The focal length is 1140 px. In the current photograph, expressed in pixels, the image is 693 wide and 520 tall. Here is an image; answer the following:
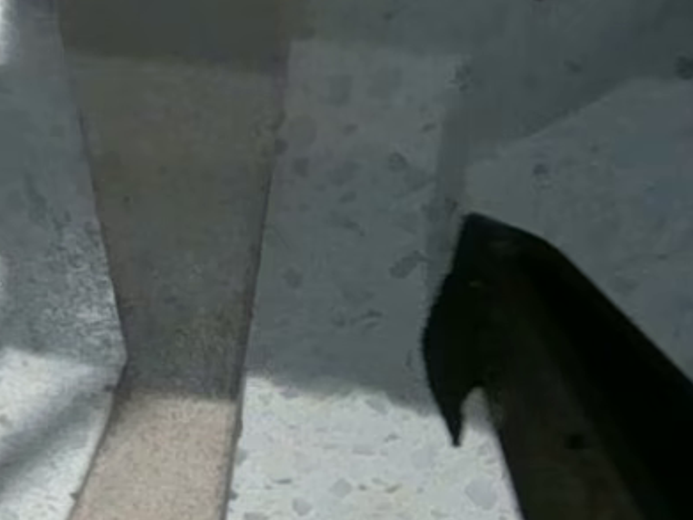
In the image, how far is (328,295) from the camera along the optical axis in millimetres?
160

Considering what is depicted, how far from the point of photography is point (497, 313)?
0.118m

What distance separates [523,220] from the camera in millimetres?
158

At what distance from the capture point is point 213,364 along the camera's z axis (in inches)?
6.41

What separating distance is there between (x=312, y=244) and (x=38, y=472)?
2.17 inches

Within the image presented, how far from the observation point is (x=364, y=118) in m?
0.150

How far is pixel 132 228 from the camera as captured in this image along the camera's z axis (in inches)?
6.02

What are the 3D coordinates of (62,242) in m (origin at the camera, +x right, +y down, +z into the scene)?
(-0.039, -0.002, 0.153)

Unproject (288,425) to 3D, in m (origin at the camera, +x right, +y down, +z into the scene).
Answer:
(-0.009, 0.024, 0.168)

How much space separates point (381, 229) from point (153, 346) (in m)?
0.036

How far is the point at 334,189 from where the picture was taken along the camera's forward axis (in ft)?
0.504

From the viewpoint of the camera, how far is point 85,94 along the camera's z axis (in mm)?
145

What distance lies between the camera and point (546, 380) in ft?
0.349

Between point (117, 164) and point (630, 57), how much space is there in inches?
2.51

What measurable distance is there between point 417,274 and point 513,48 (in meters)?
0.032

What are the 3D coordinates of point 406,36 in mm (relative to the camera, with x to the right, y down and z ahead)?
(6, -27, 146)
